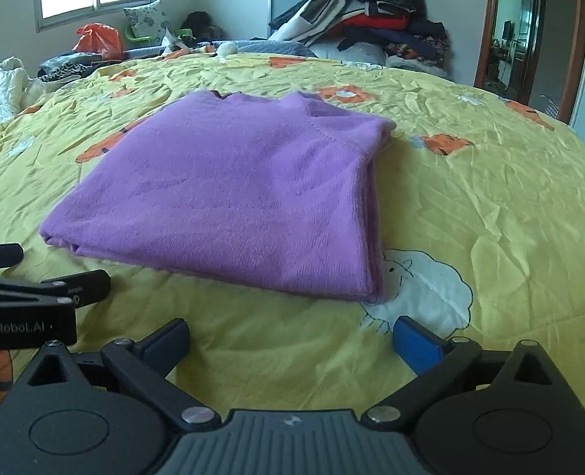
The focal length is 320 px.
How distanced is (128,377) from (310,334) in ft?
0.32

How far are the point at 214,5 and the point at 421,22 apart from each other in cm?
198.5

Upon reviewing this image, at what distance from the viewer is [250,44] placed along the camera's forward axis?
101.9 centimetres

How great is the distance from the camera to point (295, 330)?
151 mm

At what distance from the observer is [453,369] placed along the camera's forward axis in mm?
70

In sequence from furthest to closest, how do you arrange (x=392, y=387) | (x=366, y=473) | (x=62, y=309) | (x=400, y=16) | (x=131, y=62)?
(x=400, y=16)
(x=131, y=62)
(x=392, y=387)
(x=62, y=309)
(x=366, y=473)

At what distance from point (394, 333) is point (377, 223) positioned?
6.9 cm

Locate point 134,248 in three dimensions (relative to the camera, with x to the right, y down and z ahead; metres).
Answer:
(-0.093, 0.006, 0.171)

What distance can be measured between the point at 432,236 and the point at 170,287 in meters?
0.17

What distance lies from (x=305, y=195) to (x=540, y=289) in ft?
0.55

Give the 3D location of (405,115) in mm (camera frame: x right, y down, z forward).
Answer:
(154, -167, 390)

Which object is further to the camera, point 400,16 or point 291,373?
point 400,16

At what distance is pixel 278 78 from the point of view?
0.55 metres

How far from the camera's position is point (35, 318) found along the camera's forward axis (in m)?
0.09

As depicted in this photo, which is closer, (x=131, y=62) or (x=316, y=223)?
(x=316, y=223)

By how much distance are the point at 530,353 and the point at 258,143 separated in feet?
0.73

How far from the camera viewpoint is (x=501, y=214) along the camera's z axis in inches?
8.62

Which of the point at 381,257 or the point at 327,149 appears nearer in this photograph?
the point at 381,257

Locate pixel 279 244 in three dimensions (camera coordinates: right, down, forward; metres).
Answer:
(-0.007, 0.004, 0.170)

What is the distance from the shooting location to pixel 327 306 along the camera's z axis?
0.16 m

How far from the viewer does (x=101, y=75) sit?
2.218 ft

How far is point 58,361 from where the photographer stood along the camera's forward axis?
67 mm

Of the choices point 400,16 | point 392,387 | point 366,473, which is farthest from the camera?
point 400,16
